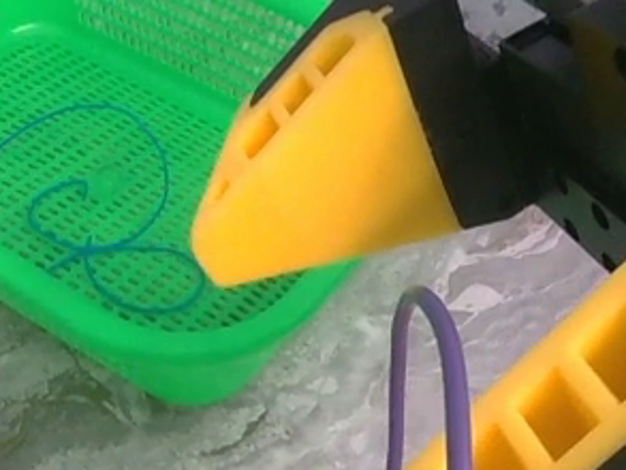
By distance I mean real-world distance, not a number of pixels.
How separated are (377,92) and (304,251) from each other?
3.9 cm

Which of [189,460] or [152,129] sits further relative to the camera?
[152,129]

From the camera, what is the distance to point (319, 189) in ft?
0.61

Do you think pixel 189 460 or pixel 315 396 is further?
pixel 315 396

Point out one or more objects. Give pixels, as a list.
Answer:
- purple cable [460,462]
- blue cable [88,251]

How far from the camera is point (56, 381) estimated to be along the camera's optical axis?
43.6 cm

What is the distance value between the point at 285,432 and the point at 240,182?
0.877 ft

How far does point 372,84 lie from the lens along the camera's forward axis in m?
0.18

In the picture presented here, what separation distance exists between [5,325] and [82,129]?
15.3 cm

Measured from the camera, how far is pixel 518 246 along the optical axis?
52.4 centimetres

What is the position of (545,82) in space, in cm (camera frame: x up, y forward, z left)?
(3.1, 16.4, -4.6)

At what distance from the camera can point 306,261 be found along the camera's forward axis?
0.19 m

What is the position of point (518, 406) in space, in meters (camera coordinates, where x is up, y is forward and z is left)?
(-0.022, 0.103, -0.026)

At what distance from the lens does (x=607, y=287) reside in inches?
4.04

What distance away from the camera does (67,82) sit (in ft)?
1.94

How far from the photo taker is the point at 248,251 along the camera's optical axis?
186 mm

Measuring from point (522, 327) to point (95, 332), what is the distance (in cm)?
25.0

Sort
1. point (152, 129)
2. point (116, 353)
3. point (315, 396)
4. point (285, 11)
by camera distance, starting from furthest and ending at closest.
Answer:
point (152, 129)
point (285, 11)
point (315, 396)
point (116, 353)
